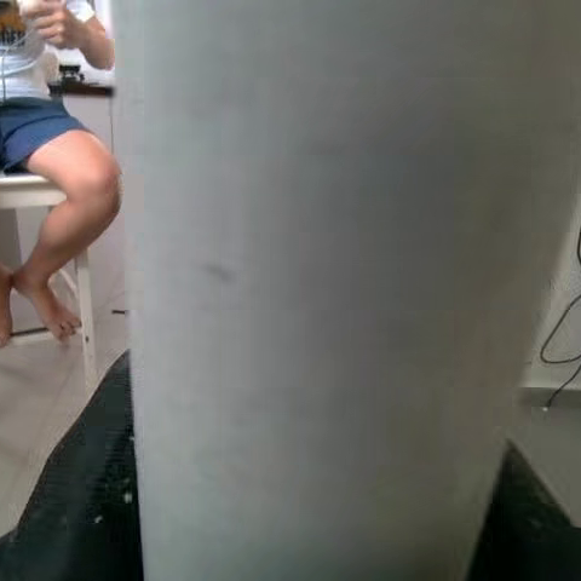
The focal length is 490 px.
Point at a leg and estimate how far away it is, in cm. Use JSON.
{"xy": [74, 160], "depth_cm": 102.3}
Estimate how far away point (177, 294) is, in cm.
5.6
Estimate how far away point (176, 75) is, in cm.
4.8
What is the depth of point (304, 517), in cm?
6.0
